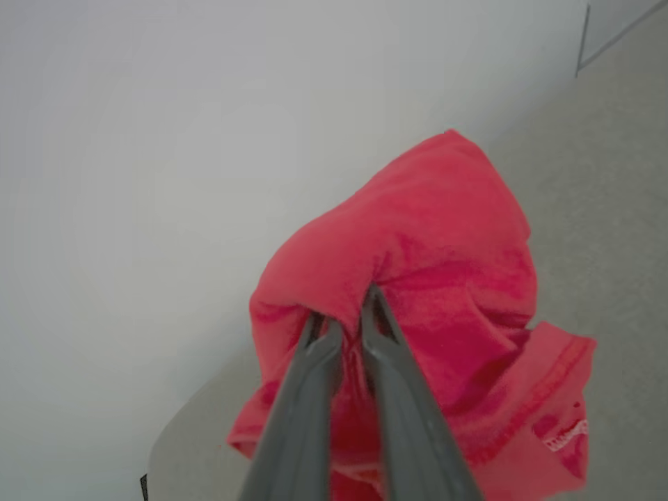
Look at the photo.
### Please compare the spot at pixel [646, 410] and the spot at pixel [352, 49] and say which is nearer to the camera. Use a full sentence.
Of the spot at pixel [646, 410] and the spot at pixel [352, 49], the shallower in depth is the spot at pixel [646, 410].

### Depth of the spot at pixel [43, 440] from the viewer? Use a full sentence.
Seen from the camera, the spot at pixel [43, 440] lies at a depth of 56 centimeters.

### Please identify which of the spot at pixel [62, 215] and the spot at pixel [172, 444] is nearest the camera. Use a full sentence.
Depth-wise, of the spot at pixel [62, 215] and the spot at pixel [172, 444], the nearer is the spot at pixel [62, 215].

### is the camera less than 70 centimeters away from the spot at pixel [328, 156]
yep

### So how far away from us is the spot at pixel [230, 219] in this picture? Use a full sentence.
The z-distance from the camera to the spot at pixel [230, 219] is 48 centimeters.

